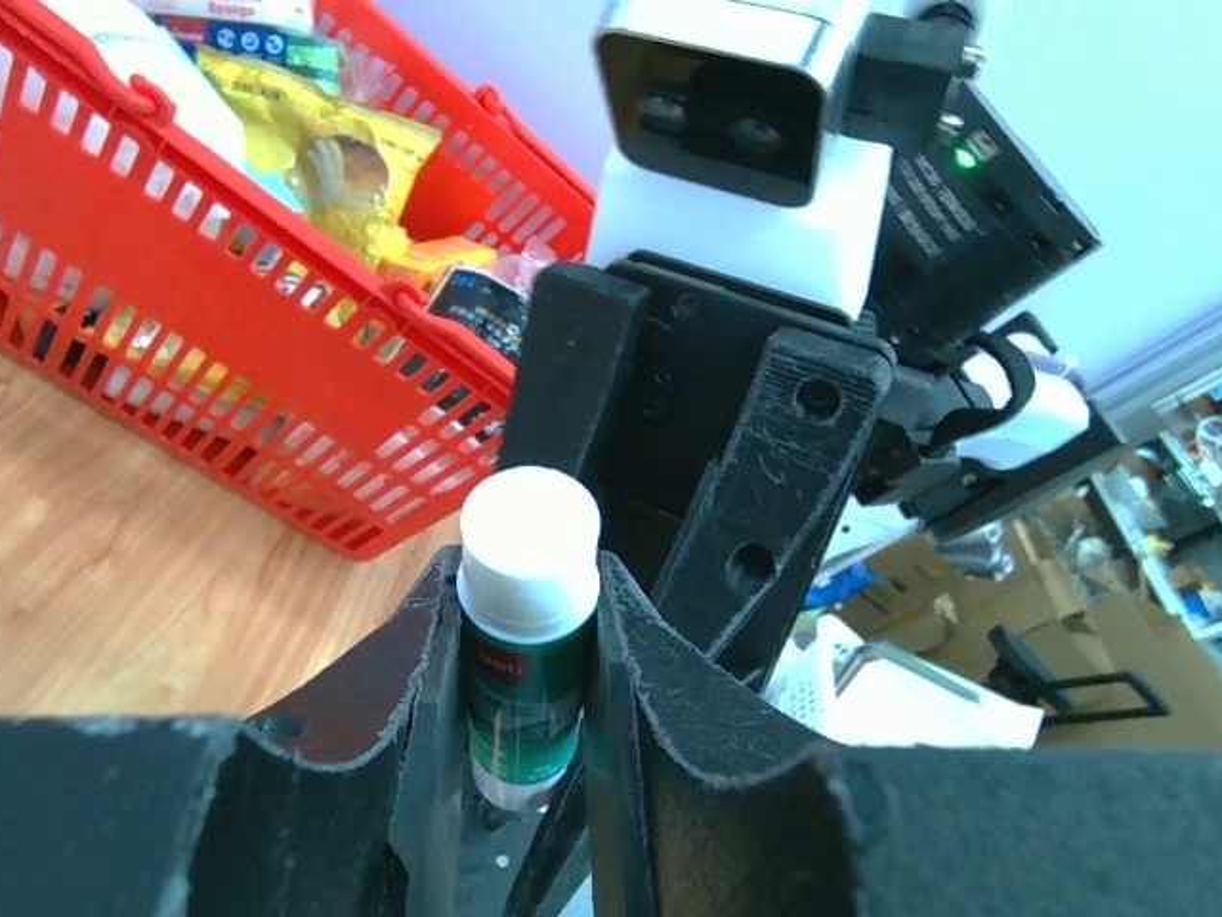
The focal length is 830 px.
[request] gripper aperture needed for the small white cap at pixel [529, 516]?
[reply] around 16 millimetres
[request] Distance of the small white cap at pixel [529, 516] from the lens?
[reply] around 102 millimetres
